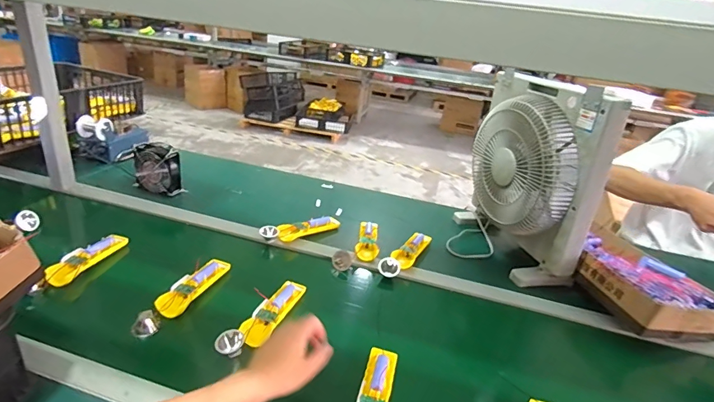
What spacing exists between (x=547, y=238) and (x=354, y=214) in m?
0.49

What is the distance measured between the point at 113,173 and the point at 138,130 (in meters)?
0.20

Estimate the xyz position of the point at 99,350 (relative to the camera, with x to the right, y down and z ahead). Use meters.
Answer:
(-0.538, 0.312, 0.811)

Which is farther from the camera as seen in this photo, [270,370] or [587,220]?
[587,220]

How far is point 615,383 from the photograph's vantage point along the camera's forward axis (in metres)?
0.76

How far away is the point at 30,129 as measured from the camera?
102.0cm

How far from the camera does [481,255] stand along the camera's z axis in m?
0.96

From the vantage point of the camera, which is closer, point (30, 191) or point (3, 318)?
point (3, 318)

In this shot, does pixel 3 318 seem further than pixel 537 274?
No

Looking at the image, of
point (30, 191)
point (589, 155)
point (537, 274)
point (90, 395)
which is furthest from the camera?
point (30, 191)

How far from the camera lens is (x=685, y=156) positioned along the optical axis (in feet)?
3.54

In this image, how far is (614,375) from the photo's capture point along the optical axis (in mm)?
765

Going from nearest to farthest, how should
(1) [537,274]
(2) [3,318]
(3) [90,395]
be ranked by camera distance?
1. (2) [3,318]
2. (3) [90,395]
3. (1) [537,274]

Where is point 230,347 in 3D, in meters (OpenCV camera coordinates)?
(-0.198, 0.227, 0.612)

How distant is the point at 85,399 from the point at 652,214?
1430 millimetres

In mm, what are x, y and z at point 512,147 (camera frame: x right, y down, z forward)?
(344, -119, 886)

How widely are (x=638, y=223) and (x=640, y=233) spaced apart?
0.03 metres

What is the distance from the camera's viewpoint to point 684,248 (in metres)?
1.15

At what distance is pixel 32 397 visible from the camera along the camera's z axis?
1.641 ft

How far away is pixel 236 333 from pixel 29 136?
889mm

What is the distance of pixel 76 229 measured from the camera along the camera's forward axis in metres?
1.10

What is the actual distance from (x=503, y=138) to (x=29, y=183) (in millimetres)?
1212

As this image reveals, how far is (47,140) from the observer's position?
943mm
